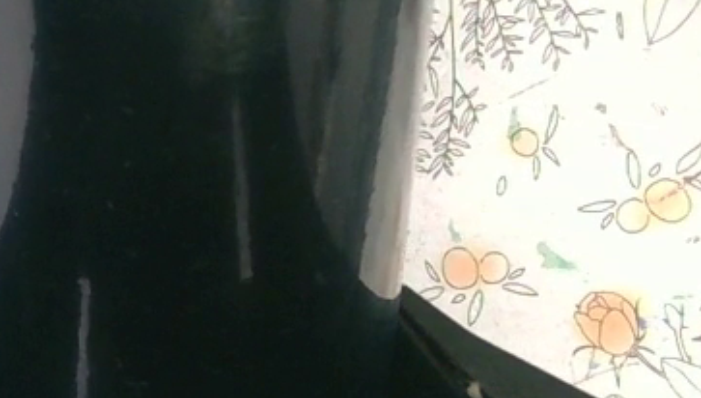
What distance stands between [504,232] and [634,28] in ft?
0.230

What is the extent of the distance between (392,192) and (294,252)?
1.8cm

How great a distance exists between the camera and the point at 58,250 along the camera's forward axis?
8.7cm

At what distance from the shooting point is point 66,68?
3.15 inches

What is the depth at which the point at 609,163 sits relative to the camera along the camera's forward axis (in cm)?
26.1

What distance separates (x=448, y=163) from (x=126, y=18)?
198mm

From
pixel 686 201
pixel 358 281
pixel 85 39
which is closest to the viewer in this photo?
pixel 85 39

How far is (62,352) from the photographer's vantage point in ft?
0.301

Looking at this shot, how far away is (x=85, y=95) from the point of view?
0.265ft

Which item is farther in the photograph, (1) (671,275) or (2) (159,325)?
(1) (671,275)

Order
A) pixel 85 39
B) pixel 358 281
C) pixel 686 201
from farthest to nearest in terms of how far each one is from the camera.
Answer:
1. pixel 686 201
2. pixel 358 281
3. pixel 85 39

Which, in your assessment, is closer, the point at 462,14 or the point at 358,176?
the point at 358,176

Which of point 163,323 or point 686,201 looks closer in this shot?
point 163,323

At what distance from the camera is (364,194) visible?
9.7 centimetres

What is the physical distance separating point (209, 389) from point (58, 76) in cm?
3.9

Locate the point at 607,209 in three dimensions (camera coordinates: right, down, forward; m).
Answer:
(0.073, 0.003, 0.261)

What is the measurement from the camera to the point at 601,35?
26.0cm

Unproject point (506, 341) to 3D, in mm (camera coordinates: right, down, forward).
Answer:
(46, 43, 267)

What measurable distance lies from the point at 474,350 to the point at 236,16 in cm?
5.3

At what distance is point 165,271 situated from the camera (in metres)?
0.088

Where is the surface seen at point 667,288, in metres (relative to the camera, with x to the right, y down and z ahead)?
(0.088, 0.025, 0.259)

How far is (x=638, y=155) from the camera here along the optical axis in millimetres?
259
